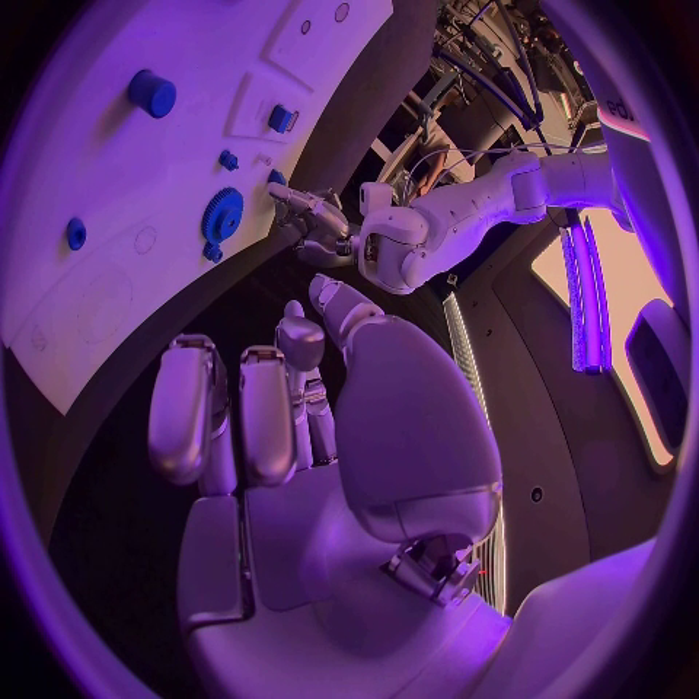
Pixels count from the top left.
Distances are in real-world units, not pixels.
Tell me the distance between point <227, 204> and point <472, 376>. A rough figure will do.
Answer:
2.2m
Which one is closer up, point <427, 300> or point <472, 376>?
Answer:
Point <472, 376>
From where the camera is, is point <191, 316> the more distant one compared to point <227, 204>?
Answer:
Yes
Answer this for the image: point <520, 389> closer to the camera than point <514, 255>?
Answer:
Yes
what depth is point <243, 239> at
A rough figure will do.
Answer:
0.3m
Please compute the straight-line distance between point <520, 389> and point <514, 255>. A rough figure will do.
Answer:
1.7m
